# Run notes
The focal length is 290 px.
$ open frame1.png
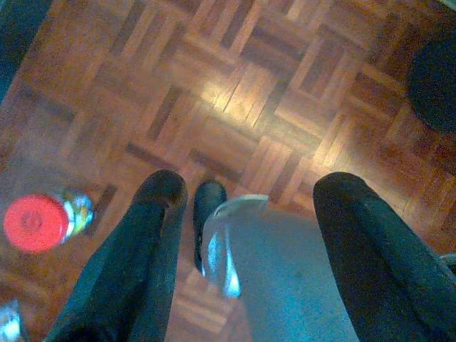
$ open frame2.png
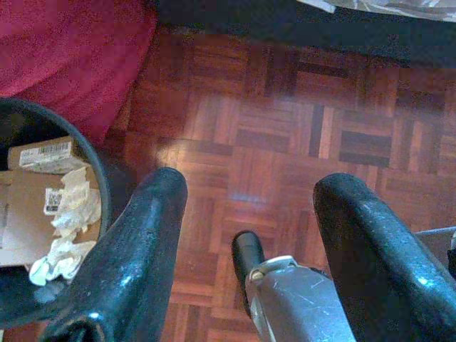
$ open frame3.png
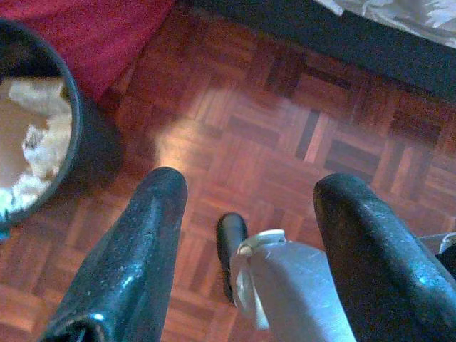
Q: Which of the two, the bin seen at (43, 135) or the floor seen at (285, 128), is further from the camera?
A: Probably the floor.
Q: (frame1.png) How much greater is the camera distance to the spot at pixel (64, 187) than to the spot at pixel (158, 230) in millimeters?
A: 549 mm, approximately.
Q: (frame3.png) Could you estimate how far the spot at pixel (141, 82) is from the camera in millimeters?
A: 675 mm or so.
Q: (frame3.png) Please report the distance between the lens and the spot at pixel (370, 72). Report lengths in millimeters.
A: That's 696 mm.
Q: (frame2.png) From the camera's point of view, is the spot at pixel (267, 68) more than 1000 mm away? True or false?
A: False
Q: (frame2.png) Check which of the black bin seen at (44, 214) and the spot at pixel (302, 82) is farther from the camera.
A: The spot at pixel (302, 82), I'd say.
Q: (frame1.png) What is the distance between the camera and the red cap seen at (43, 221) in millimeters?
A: It's 504 mm away.
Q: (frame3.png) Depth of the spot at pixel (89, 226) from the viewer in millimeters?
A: Its depth is about 652 mm.
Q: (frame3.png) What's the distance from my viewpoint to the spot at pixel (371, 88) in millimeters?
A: The spot at pixel (371, 88) sits about 694 mm away.
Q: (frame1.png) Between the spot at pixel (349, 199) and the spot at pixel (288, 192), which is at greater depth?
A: The spot at pixel (288, 192) is farther.
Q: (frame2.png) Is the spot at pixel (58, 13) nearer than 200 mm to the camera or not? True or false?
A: False
